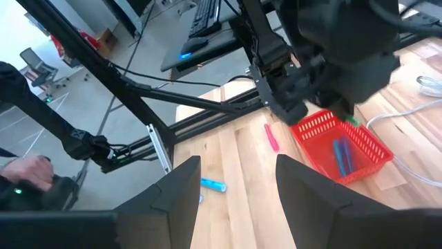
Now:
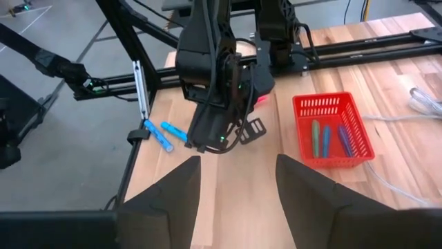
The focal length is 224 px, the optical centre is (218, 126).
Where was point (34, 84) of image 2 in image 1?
[64, 165]
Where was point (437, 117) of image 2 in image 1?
out of view
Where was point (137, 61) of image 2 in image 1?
[150, 125]
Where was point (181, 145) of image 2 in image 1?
[210, 193]
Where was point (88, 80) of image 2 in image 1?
[111, 152]
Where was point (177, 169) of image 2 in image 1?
on the gripper
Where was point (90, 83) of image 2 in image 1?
[113, 154]
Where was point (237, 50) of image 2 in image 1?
[238, 87]
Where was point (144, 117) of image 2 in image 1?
hidden
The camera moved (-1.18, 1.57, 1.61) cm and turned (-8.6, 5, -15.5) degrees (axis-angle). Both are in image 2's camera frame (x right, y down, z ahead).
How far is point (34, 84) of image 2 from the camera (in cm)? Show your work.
Same point in image 1: (64, 165)
Lens distortion: small
Corrected for the turn = (64, 165) rotated by (8.6, -5, 15.5) degrees = (33, 85)
Disparity in x = 33 − 34 = -1 px, too small to triangulate
Estimated depth ≈ 253.3 cm
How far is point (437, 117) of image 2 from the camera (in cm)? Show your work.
Same point in image 1: out of view, so can't triangulate
Estimated depth ≈ 42.3 cm
